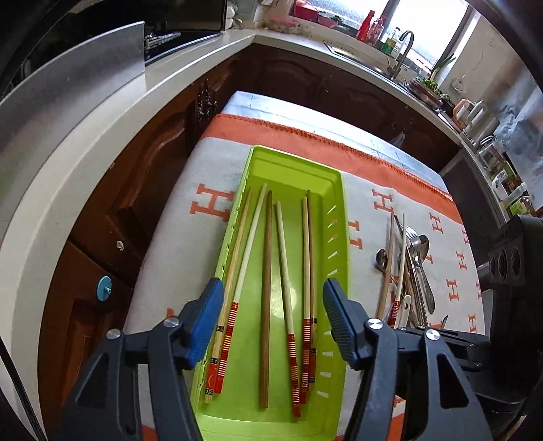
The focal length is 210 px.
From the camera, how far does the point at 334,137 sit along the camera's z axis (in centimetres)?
38.1

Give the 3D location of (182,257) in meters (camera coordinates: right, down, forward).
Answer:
(-0.088, 0.028, 0.196)

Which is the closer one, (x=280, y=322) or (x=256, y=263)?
(x=280, y=322)

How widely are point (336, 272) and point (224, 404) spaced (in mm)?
168

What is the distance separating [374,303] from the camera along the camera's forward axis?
0.730 feet

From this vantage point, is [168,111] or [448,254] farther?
[448,254]

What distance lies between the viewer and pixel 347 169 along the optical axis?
1.086ft

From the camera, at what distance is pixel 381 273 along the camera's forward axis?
24.6cm

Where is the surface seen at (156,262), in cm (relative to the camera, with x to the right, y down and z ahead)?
(-11.4, 3.3, 18.6)

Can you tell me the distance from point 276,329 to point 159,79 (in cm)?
32.8

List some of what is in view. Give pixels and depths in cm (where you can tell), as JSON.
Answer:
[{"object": "pale curved countertop", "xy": [68, 163]}, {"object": "plain dark brown wooden chopstick", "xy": [266, 288], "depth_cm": 19.6}]

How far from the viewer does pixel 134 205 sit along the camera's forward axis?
271 mm

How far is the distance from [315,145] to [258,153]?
0.150m

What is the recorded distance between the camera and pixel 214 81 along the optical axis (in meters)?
0.418

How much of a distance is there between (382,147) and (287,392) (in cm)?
52.7

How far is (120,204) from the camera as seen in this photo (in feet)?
0.775

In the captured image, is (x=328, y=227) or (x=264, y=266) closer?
(x=264, y=266)

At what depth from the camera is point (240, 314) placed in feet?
0.597
